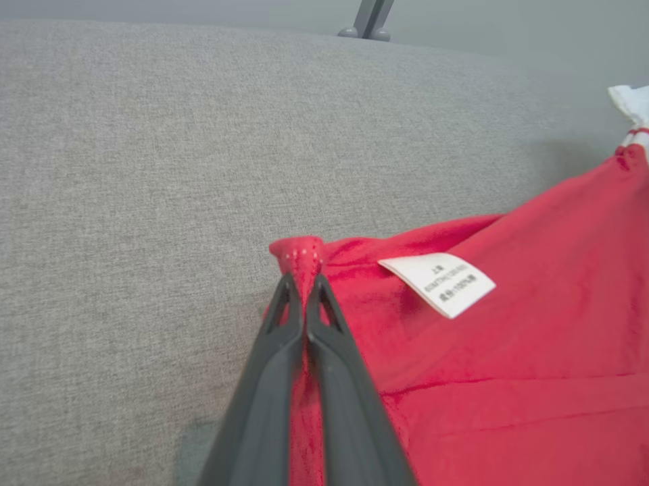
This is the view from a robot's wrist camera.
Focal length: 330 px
Is the point at x=511, y=144 located more distant from the camera compared to the point at x=541, y=115? (yes/no) No
Which of the point at x=139, y=81 or the point at x=519, y=69 is the shorter distance from the camera? The point at x=139, y=81
What distance separates the point at x=139, y=81 from the point at x=53, y=456? Roughly is fine. Don't use digits. Twenty-one centimetres
Tell me if the point at x=53, y=456 is beyond 6 centimetres from the camera. (yes/no) Yes
Could you figure out which of the point at x=29, y=412 and the point at x=368, y=71 is farther away? The point at x=368, y=71
